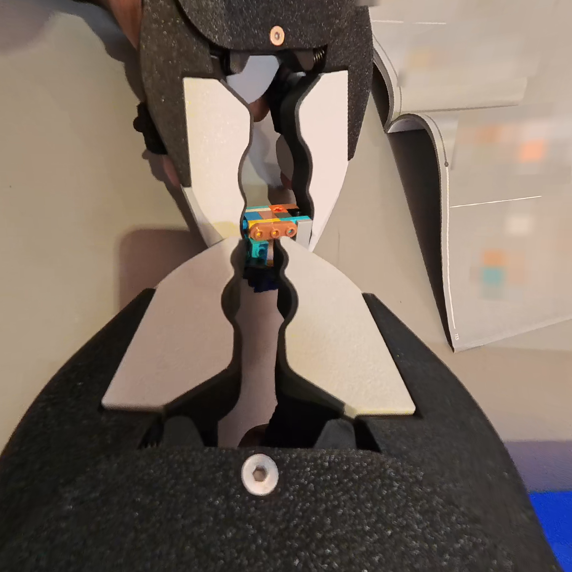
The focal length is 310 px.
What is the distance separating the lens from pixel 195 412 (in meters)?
0.069

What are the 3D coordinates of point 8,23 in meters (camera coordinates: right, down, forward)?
(-0.174, -0.165, 0.163)

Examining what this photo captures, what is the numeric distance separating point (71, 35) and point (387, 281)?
0.265 m

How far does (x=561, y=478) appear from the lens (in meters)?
0.237

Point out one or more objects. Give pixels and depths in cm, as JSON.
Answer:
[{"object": "block", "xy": [270, 220], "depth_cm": 14.6}]

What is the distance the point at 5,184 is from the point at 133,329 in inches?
6.11

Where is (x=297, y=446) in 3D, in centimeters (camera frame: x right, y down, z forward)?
(0.5, 8.8, 18.3)

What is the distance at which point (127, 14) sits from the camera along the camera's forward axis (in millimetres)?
114

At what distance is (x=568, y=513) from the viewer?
0.198 m

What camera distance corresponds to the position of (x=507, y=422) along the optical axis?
0.756 feet

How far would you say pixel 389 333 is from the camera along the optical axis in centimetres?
8.6

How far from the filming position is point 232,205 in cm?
13.4

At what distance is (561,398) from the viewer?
9.70 inches

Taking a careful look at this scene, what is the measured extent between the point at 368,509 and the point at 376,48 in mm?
280

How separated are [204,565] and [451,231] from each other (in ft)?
0.721
